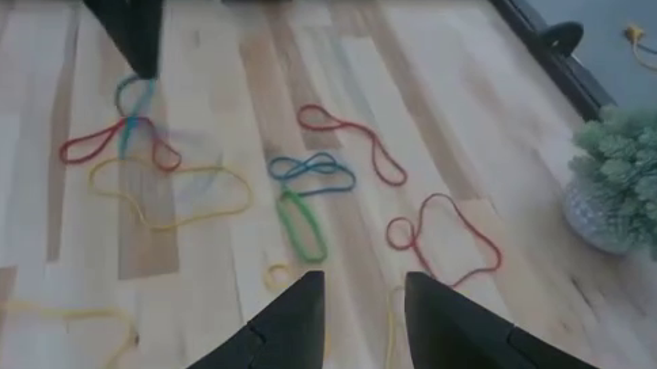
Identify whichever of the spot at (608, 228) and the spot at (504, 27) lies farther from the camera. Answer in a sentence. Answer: The spot at (504, 27) is deeper.
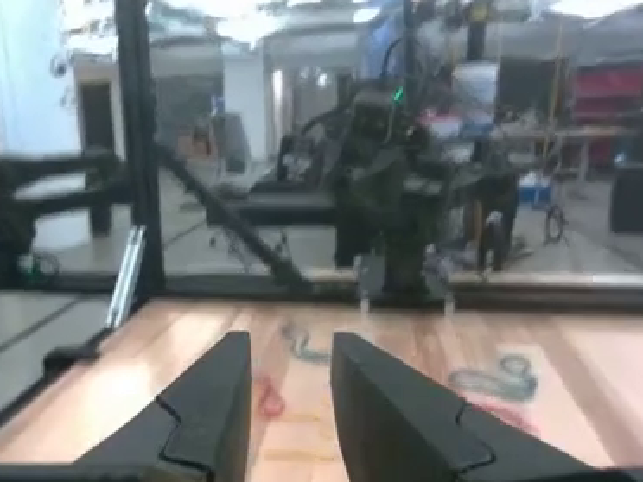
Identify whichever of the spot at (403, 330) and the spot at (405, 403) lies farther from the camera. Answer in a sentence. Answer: The spot at (403, 330) is deeper.
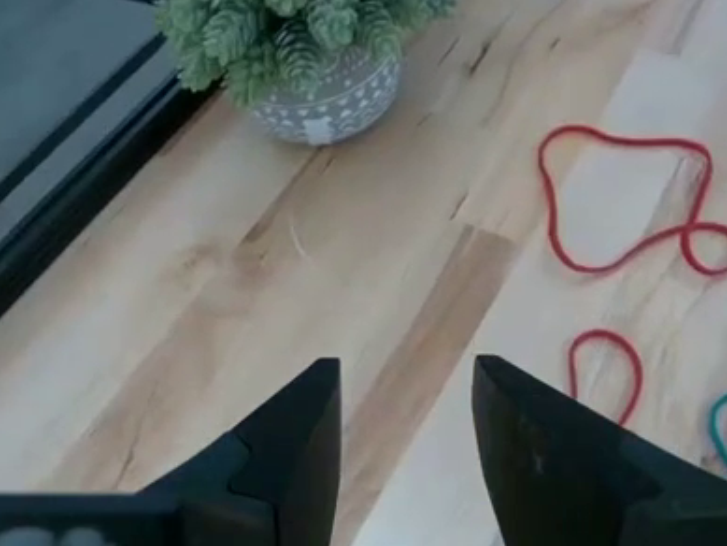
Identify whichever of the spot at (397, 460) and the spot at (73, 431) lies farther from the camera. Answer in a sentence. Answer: The spot at (73, 431) is deeper.
